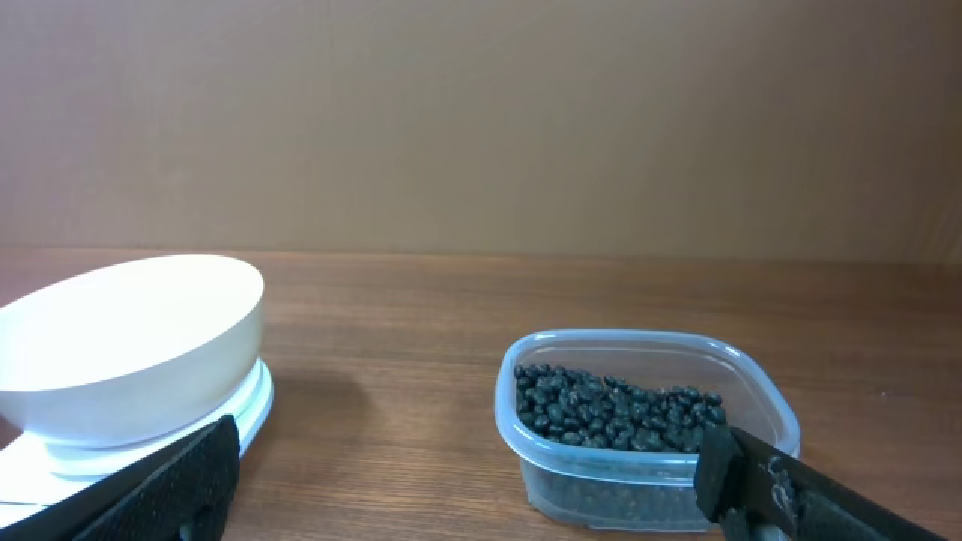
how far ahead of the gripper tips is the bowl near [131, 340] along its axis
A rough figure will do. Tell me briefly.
Estimated 246 mm.

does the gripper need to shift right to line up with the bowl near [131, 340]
No.

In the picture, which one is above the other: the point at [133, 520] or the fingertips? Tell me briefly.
In the picture, the fingertips are above the point at [133, 520].

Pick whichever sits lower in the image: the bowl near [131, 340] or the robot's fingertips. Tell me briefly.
In the image, the robot's fingertips appear lower than the bowl near [131, 340].

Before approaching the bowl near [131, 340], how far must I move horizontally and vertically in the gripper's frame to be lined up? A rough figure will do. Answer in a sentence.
The gripper should go 271 mm to the left and 136 mm down.

